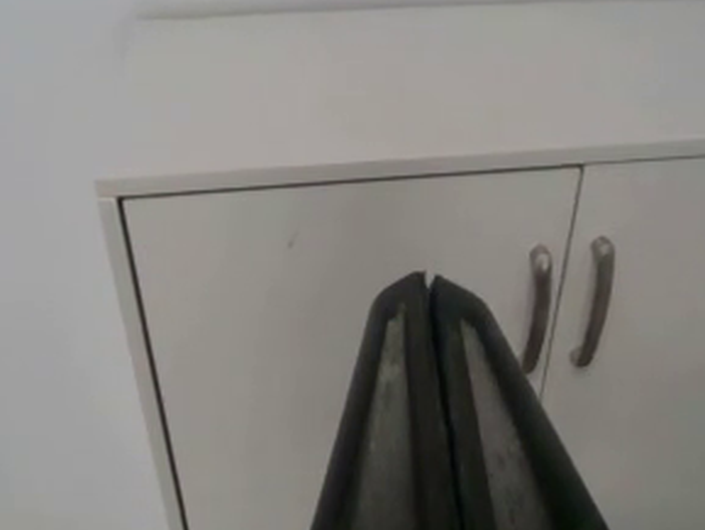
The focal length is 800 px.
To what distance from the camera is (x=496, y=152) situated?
0.388m

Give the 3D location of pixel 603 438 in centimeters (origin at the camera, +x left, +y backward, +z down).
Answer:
(-16.4, -51.4, 11.3)

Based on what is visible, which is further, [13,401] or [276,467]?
[13,401]

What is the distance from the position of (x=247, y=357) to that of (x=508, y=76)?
22.1cm

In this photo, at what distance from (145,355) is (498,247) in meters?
0.187

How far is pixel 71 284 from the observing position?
27.01 inches

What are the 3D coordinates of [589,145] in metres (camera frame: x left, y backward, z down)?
(-0.115, -0.396, -0.058)

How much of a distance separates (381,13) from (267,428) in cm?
31.1

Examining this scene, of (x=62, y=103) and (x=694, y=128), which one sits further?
(x=62, y=103)

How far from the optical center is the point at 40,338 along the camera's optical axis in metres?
0.709

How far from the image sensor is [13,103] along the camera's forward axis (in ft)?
1.982

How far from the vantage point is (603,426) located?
0.508m

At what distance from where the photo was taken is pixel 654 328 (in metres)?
0.468

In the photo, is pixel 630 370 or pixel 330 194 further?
pixel 630 370

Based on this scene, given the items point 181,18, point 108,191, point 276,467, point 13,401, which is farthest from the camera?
point 13,401

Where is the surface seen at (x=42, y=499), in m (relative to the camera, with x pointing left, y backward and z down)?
(0.320, -0.812, 0.242)

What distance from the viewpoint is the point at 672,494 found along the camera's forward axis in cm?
56.2

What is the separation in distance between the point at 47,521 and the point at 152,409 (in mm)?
507

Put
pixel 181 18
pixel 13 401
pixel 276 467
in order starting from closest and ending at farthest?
1. pixel 276 467
2. pixel 181 18
3. pixel 13 401

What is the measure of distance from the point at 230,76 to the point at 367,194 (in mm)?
140

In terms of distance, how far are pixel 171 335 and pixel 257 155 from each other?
0.099 m

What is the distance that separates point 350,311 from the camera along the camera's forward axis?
41.6cm

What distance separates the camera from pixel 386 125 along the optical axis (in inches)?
16.10
